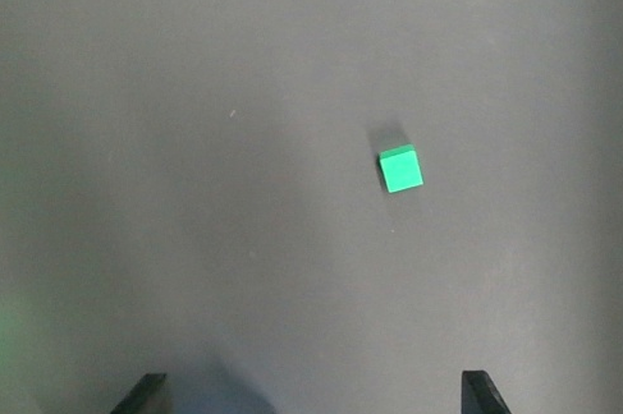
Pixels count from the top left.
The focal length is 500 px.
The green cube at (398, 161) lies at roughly 515 mm from the camera.
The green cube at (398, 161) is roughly 38 mm across.
